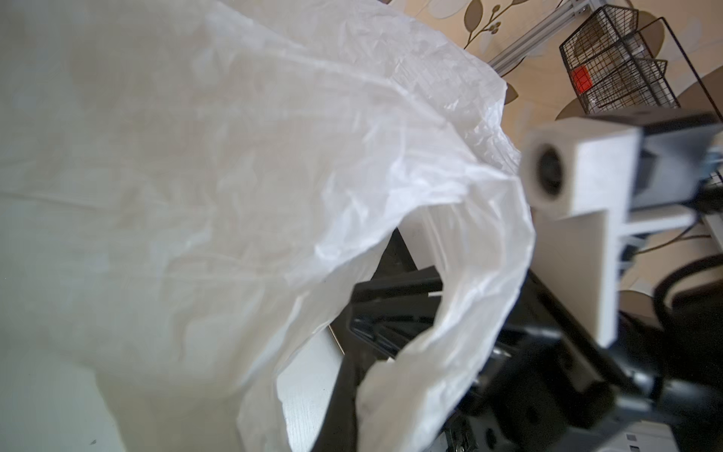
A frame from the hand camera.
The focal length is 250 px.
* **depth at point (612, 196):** 8.4 cm
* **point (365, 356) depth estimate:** 30.8 cm
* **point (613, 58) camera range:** 50.8 cm
